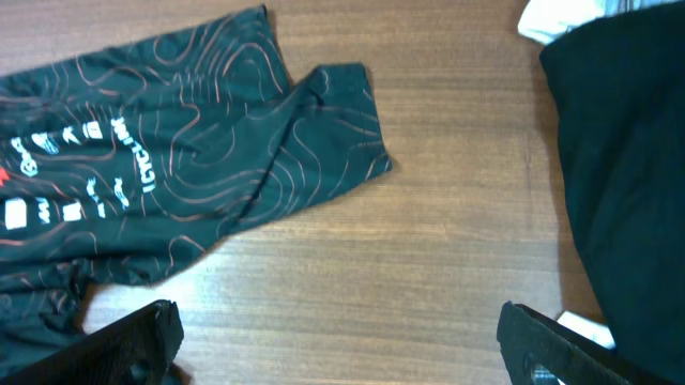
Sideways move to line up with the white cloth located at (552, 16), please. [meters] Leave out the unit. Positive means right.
0.207
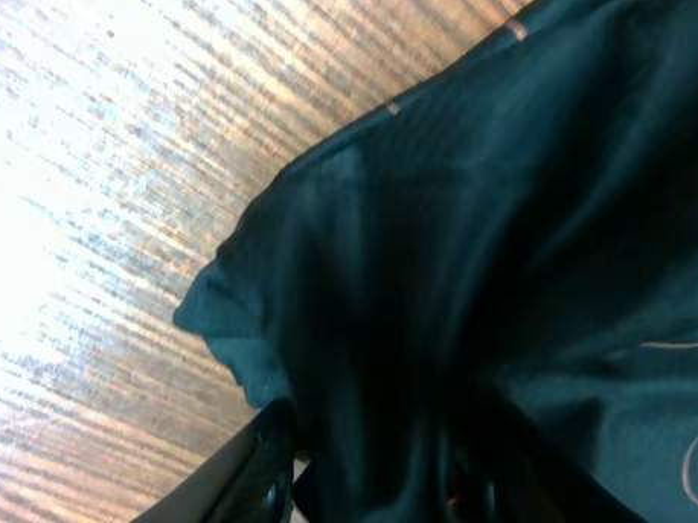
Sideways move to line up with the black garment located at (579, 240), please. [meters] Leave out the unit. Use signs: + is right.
0.036
